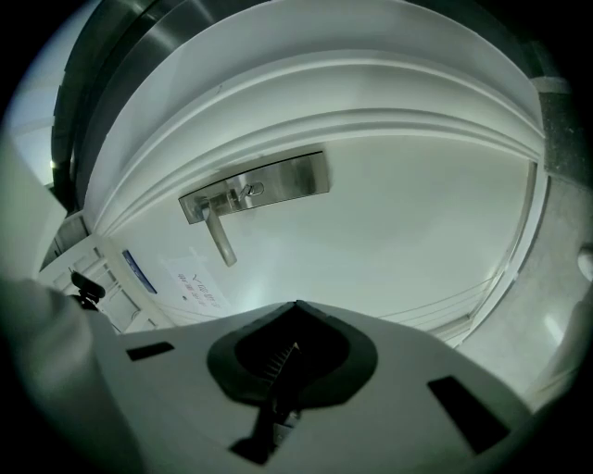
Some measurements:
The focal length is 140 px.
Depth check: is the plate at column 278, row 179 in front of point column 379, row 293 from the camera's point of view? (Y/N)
Y
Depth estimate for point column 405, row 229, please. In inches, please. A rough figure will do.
approx. 10 in
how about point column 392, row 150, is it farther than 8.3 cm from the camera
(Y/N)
Y
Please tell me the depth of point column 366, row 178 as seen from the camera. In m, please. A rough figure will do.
approx. 0.21 m
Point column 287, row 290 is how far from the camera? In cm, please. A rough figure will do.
approx. 37 cm
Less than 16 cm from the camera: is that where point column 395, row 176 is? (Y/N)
N
